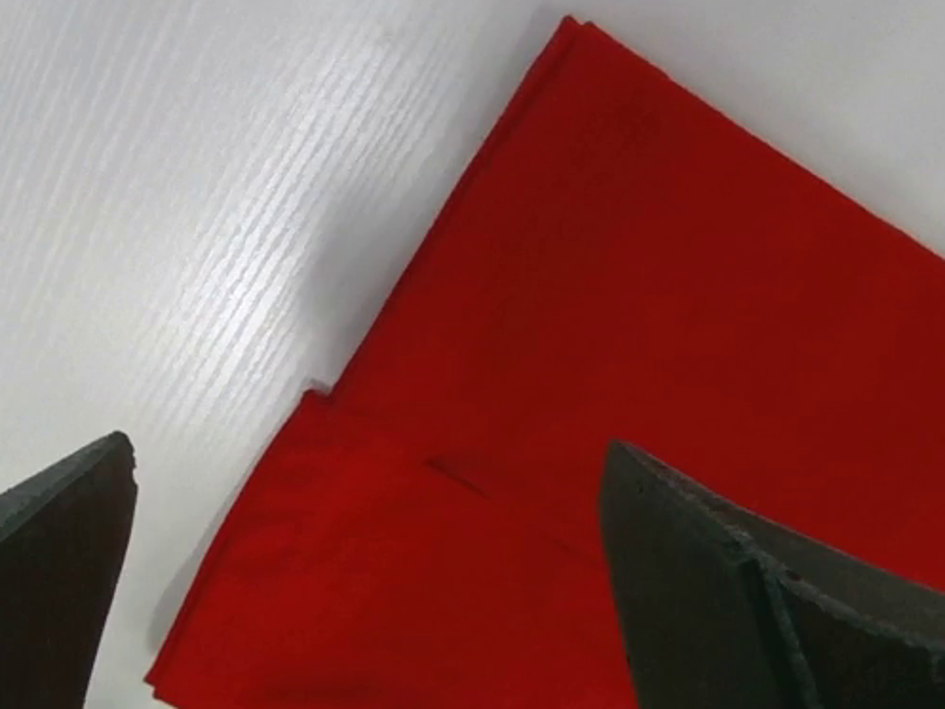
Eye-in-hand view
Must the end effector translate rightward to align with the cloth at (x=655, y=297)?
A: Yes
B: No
A
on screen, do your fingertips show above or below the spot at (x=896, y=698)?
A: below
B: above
B
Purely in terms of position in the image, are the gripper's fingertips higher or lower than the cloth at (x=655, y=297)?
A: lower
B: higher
A
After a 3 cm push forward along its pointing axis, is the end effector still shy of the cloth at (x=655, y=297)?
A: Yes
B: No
A
